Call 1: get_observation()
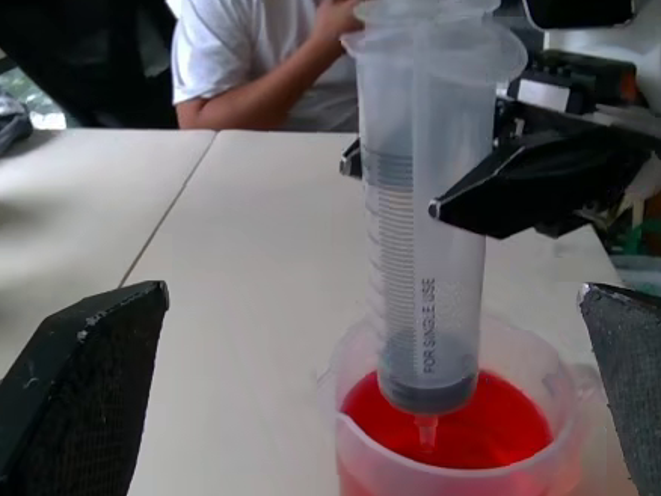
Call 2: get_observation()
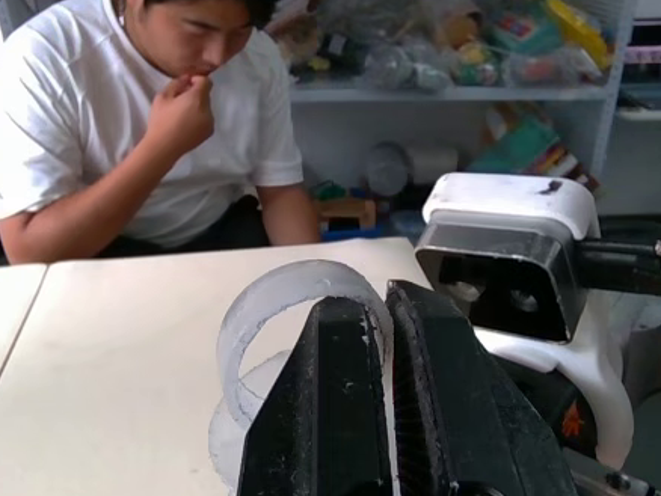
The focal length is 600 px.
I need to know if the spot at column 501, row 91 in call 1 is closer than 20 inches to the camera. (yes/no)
Yes
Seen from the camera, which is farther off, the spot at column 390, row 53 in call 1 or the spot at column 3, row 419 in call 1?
Probably the spot at column 390, row 53 in call 1.
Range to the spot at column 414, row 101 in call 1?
Looks like 6.6 inches.
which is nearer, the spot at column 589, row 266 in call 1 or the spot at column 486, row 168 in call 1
The spot at column 486, row 168 in call 1 is closer to the camera.
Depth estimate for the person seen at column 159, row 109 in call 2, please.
Estimated at 32.6 inches.
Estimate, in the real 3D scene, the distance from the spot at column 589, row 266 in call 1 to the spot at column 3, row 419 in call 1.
Close to 18.1 inches.
